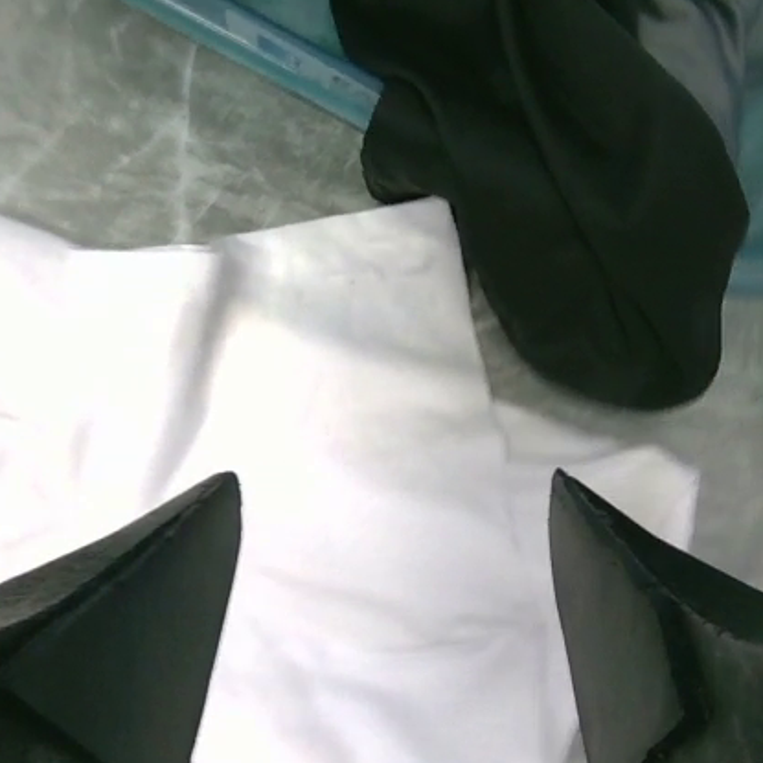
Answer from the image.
Of the grey t-shirt at (725, 30) and the black t-shirt at (569, 186), the object with the smaller distance to the gripper's fingertips is the black t-shirt.
The side of the image the black t-shirt at (569, 186) must move toward to reach the teal basket at (245, 30) is the left.
The way the black t-shirt at (569, 186) must go, vertically in the frame, to land at the teal basket at (245, 30) is up.
